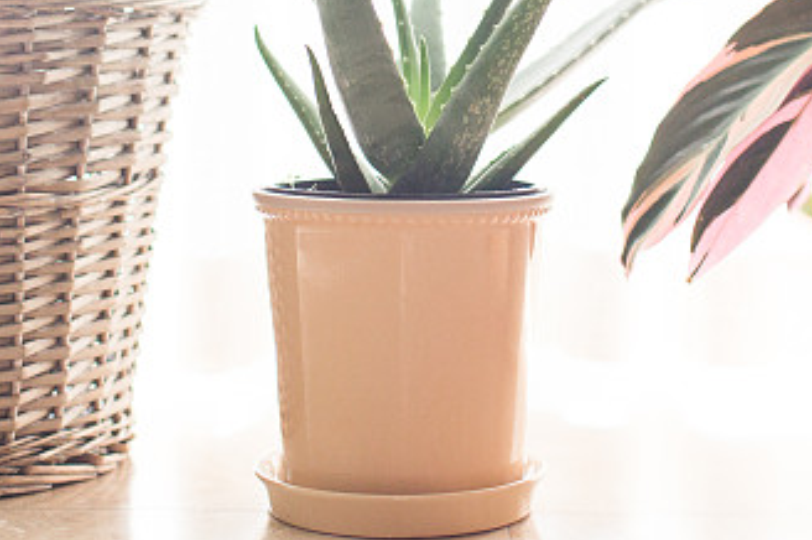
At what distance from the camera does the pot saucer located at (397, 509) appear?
1.024m.
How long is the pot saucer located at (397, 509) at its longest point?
0.112m.
